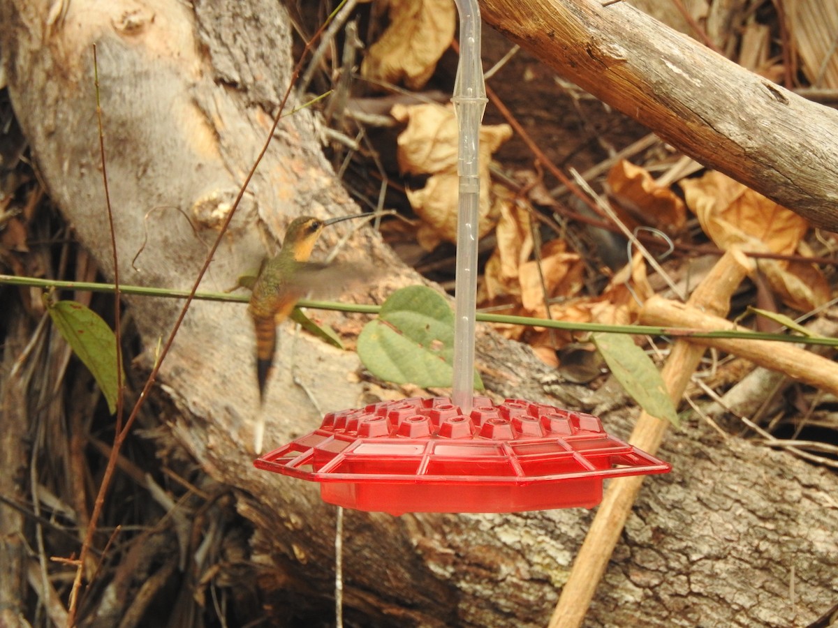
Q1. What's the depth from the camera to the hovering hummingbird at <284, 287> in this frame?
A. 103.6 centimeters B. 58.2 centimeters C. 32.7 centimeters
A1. B.

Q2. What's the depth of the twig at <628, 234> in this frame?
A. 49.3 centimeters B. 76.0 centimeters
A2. B.

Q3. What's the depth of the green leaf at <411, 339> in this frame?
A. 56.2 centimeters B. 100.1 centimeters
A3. A.

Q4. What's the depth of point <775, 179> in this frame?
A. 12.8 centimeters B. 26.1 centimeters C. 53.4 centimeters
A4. C.

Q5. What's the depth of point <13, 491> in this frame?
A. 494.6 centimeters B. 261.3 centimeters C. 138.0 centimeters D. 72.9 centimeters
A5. D.

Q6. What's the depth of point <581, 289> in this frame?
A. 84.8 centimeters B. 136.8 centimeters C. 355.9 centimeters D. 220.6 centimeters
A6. A.

